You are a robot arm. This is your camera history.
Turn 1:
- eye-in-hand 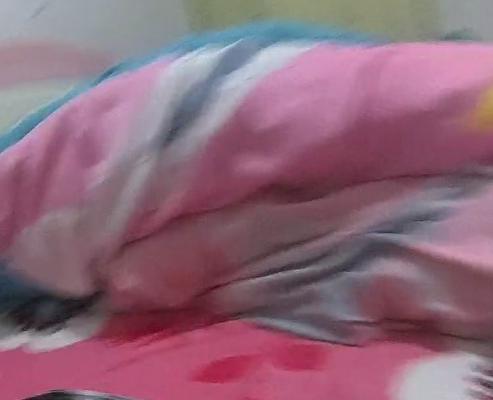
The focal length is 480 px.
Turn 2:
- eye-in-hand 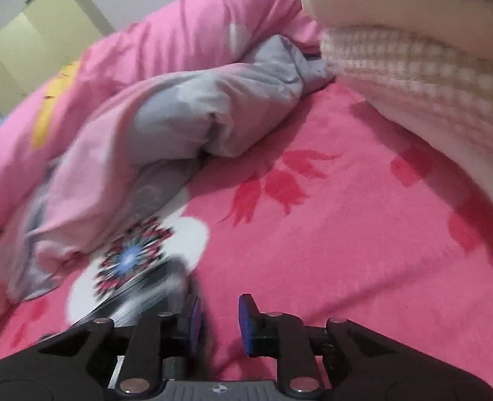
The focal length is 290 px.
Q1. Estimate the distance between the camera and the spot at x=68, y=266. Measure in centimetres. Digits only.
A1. 40.8

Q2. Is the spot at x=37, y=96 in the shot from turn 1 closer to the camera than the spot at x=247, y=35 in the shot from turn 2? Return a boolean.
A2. False

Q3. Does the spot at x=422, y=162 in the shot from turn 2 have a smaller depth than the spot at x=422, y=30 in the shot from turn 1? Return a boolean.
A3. True

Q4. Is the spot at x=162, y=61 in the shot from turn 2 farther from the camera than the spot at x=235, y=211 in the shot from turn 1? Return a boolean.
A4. False

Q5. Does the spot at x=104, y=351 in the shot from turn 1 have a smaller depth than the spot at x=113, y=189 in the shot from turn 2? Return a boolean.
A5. False

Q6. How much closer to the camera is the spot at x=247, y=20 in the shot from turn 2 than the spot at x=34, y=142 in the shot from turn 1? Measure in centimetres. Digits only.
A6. 11.1

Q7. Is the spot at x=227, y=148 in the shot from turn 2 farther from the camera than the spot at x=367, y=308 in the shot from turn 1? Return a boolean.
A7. False

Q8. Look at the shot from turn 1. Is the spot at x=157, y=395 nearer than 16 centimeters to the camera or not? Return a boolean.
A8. False

